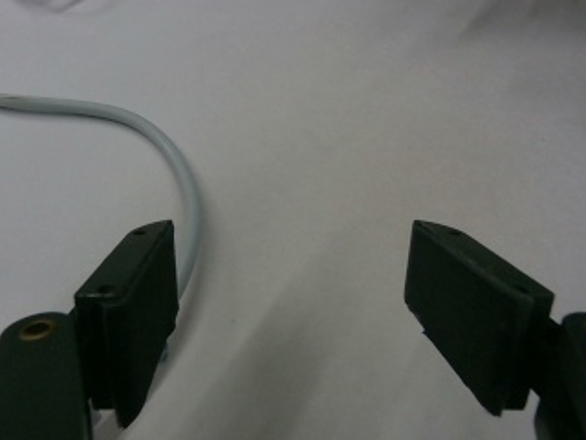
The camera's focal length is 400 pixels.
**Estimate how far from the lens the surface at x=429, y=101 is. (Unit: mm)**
~229mm

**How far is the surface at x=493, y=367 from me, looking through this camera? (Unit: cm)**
~7cm

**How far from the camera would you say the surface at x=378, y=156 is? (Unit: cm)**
~20cm

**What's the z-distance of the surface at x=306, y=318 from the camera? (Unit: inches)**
~6in

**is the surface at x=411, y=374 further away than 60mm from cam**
Yes

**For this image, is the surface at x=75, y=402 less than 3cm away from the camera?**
No

